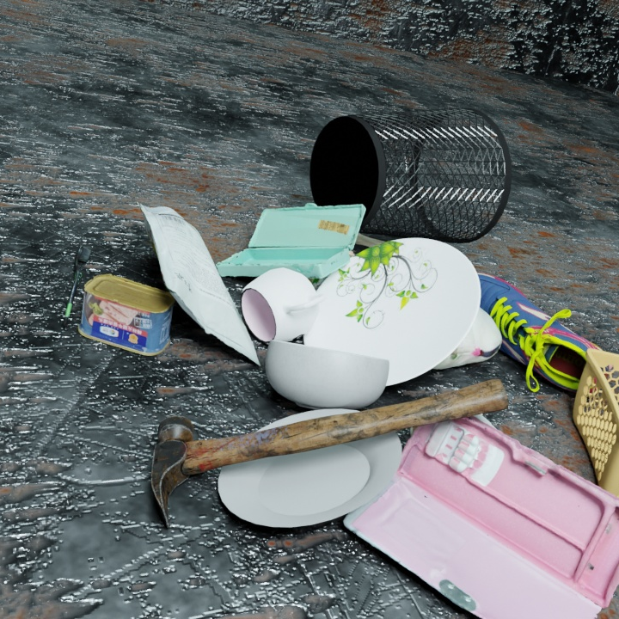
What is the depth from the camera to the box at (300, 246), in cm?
106.6
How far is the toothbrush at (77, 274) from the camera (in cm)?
95.3
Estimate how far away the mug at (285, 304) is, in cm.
95.1
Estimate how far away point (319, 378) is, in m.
0.820
